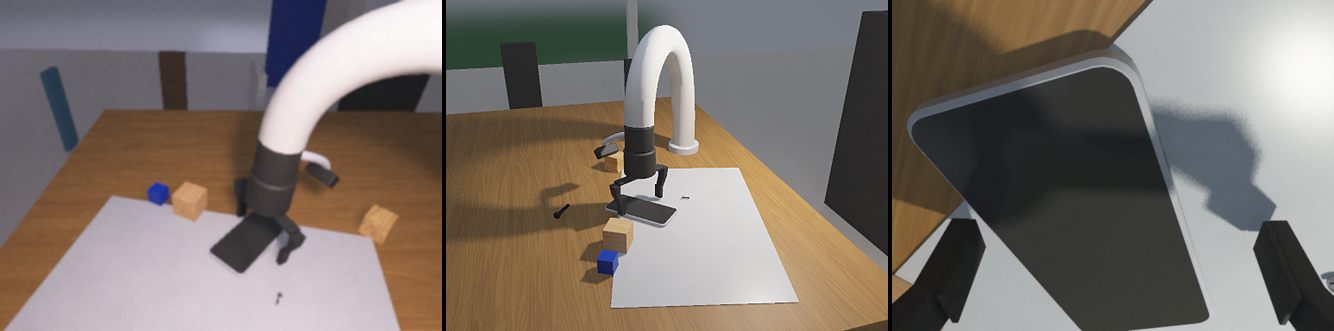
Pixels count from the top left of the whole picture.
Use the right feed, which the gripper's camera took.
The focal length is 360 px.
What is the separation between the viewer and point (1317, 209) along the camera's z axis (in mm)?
135

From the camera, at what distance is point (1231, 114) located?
0.358 feet

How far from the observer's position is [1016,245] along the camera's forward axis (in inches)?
5.77

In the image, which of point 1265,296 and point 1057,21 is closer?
point 1057,21

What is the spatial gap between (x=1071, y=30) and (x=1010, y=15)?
1.6cm

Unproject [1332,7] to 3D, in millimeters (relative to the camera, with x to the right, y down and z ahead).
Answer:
(54, -39, 87)

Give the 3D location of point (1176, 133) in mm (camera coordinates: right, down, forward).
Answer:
(21, -10, 115)

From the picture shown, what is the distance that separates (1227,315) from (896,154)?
0.178 meters

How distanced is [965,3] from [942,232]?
102 mm

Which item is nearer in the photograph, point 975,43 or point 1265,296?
point 975,43

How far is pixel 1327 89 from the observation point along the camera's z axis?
0.102 metres

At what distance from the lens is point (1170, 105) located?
0.108m

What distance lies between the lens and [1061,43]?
0.323 feet

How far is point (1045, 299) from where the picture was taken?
192 mm

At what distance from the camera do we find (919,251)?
168 mm

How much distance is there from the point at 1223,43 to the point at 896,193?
0.132 metres
